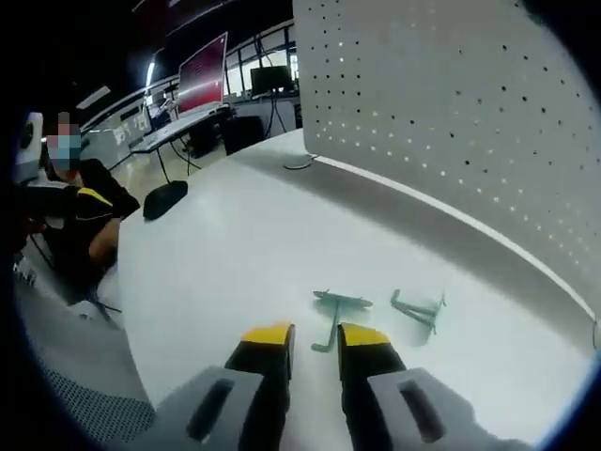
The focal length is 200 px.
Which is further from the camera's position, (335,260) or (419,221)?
(419,221)

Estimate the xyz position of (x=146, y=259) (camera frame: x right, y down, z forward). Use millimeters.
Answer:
(-219, 39, 191)

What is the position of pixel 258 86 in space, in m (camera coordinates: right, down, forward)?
(-0.745, -1.981, 2.145)

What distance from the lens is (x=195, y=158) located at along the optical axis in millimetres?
2877

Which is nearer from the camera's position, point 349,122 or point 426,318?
point 426,318

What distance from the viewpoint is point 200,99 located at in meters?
0.450

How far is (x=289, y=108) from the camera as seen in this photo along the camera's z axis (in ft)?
5.932

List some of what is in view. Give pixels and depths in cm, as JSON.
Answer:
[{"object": "white table", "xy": [216, 272], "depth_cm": 17.6}]

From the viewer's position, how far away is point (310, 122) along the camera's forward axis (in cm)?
30.2

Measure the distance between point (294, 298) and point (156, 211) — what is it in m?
0.279

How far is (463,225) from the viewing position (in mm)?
200

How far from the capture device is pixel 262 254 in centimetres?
19.1

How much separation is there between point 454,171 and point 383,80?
13.9 centimetres

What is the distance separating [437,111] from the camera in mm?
159

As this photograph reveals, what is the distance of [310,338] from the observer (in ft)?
0.421

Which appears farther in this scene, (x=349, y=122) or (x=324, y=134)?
(x=324, y=134)

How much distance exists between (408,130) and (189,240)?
0.992ft

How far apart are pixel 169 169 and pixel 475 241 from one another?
3.871 m
